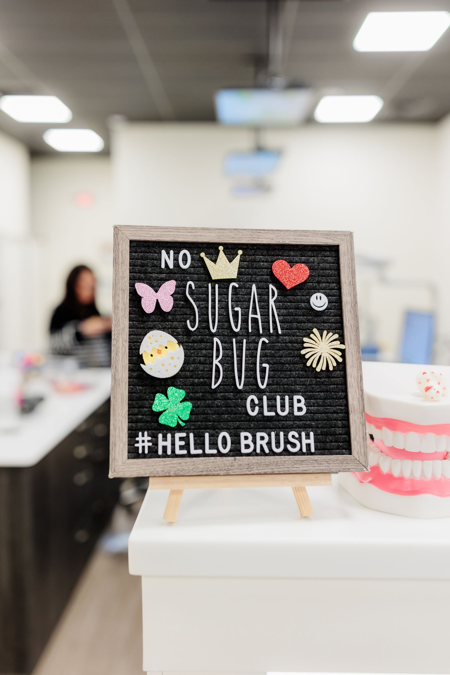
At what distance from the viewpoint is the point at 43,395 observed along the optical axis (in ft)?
7.22

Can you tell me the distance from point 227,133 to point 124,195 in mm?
1067

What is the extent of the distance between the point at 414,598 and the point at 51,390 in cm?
213

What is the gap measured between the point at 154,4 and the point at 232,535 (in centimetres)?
266

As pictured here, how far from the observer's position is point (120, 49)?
291 cm

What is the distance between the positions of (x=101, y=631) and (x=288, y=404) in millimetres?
1725

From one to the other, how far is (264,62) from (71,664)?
325 centimetres

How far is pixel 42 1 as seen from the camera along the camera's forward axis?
2412 mm

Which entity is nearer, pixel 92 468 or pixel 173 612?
pixel 173 612

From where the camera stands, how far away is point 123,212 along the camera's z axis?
14.3 feet

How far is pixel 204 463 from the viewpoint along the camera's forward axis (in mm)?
610

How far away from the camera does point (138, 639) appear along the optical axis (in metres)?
1.86

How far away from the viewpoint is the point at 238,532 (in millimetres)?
638

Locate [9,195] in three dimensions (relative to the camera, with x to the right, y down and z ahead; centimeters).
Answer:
(-210, -138, 474)

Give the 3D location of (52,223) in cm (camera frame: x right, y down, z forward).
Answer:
(-190, -126, 538)

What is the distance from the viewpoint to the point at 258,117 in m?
3.57

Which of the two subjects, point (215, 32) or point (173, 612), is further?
point (215, 32)

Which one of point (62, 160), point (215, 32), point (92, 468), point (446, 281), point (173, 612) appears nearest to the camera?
point (173, 612)

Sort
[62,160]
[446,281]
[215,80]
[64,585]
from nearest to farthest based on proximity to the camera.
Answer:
[64,585] < [215,80] < [446,281] < [62,160]

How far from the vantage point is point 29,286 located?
17.0 feet

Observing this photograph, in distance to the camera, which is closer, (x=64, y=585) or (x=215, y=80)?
(x=64, y=585)

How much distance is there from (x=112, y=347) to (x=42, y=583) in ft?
4.63

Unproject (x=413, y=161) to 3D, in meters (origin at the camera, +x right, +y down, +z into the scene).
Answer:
(1.66, -1.56, 4.30)
